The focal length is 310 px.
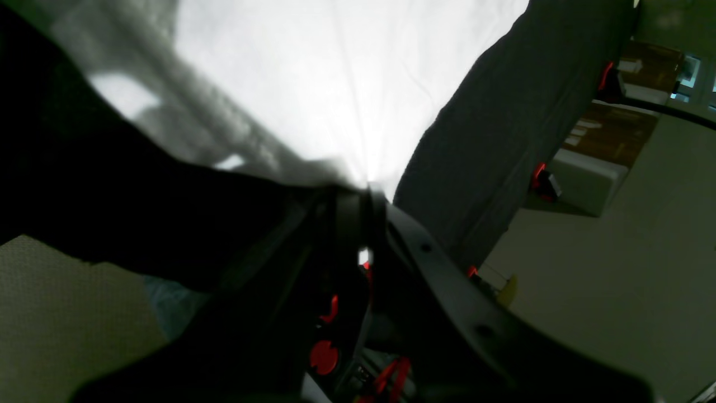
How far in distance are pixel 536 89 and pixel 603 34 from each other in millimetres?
240

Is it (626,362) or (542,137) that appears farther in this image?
(626,362)

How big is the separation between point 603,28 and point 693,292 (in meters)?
1.577

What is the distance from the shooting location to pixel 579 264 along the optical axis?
1594mm

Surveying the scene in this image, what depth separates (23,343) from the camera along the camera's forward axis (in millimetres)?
705

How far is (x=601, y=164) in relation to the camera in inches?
59.81

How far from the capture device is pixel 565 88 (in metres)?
0.446

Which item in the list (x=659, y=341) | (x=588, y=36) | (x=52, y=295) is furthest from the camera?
(x=659, y=341)

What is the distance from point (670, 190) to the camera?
156.2cm

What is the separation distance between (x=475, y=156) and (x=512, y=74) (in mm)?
85

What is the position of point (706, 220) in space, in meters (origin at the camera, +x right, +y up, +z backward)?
(1.673, -0.088, -1.443)

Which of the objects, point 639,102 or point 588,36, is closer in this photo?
point 588,36

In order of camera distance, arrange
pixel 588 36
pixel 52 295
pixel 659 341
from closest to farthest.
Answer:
pixel 588 36
pixel 52 295
pixel 659 341

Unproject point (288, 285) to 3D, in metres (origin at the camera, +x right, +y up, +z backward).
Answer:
(-0.016, -0.019, -0.068)

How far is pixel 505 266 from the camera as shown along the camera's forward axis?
1748 millimetres

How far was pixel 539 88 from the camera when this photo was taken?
367 millimetres

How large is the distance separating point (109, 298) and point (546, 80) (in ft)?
3.484

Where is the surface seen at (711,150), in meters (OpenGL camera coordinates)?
(1.833, 0.265, -1.555)

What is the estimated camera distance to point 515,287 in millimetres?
1651

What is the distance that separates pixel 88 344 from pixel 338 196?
3.550 feet

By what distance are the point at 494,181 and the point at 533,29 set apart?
0.185m

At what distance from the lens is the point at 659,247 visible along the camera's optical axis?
147.3 centimetres

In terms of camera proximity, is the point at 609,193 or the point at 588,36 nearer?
the point at 588,36
